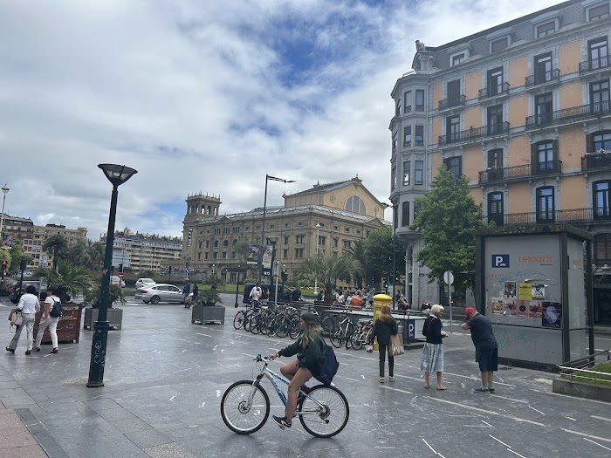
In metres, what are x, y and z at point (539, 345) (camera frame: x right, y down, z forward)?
(6.01, 2.98, 11.76)

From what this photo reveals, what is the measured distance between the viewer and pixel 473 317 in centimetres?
932

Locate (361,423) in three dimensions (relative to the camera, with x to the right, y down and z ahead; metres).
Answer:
(0.83, 2.87, 6.76)

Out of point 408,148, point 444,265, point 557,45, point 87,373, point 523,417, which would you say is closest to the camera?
point 523,417

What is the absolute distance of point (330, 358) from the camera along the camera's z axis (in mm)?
6008

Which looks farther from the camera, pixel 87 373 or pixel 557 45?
pixel 557 45

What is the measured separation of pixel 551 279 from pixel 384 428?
24.3ft

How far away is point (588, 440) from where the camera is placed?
6.29 metres

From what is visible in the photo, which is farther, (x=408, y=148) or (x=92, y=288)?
(x=408, y=148)

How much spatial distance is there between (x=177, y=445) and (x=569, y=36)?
1513 inches

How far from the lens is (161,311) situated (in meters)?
27.7

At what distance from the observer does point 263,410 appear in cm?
609

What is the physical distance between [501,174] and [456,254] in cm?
1112

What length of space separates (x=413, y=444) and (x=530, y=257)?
7.99 metres

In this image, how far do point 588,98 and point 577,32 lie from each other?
490cm

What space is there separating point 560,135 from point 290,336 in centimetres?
2733

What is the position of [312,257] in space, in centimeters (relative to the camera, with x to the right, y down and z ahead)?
(89, 347, 5525)

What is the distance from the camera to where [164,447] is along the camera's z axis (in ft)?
17.9

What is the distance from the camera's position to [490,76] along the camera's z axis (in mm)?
37562

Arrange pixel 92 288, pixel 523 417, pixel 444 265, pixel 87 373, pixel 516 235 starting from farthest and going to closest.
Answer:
1. pixel 444 265
2. pixel 92 288
3. pixel 516 235
4. pixel 87 373
5. pixel 523 417

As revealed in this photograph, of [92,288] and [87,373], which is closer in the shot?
[87,373]

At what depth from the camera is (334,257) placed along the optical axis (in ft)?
170

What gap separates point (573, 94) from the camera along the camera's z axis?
33.0 m
